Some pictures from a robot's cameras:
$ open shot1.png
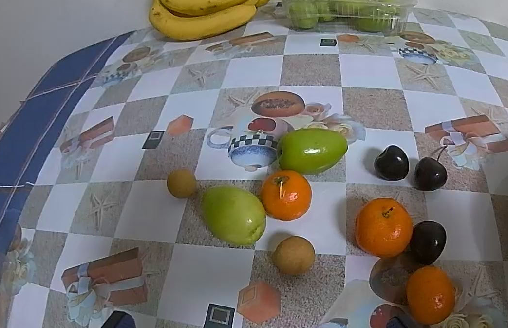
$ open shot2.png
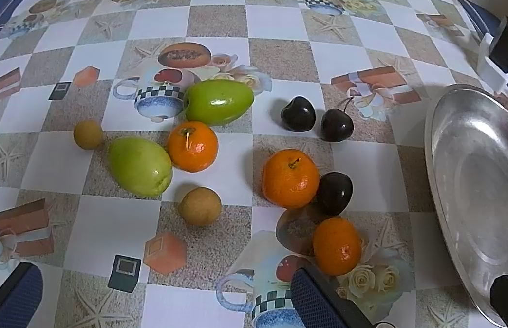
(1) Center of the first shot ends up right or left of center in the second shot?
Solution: Left
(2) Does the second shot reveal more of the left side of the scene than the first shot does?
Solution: No
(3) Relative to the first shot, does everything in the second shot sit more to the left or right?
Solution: Left
